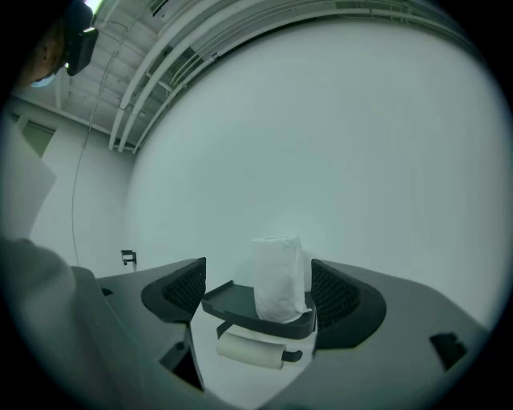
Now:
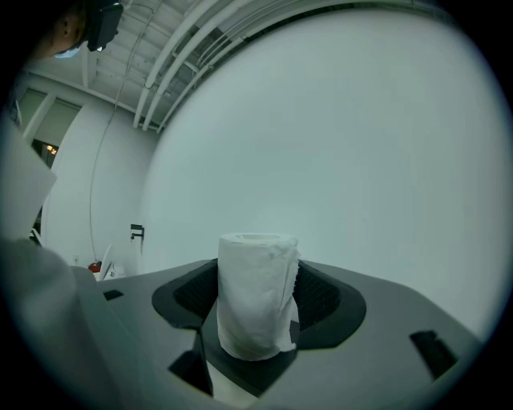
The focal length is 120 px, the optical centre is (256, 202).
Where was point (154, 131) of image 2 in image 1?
[130, 152]
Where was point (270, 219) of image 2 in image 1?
[260, 226]
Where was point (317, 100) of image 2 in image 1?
[283, 133]
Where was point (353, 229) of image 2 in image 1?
[313, 224]
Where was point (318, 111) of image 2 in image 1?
[284, 144]
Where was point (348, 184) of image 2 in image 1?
[306, 197]
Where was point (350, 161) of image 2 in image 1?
[307, 181]
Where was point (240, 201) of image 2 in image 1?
[235, 216]
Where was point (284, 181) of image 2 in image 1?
[265, 199]
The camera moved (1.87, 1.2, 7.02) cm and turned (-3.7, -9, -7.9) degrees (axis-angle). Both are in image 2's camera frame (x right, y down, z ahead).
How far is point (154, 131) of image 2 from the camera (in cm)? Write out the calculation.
Match in image 1: (130, 152)
Lens distortion: too large to triangulate
Estimated depth: about 146.7 cm
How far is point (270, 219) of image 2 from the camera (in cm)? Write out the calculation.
Match in image 1: (260, 226)
Lens distortion: small
With the camera's turn undone = (260, 226) rotated by (3.7, 9, 7.9) degrees = (276, 220)
Parallax in x = 276 - 270 = 6 px, too small to triangulate
Estimated depth: about 15.6 cm
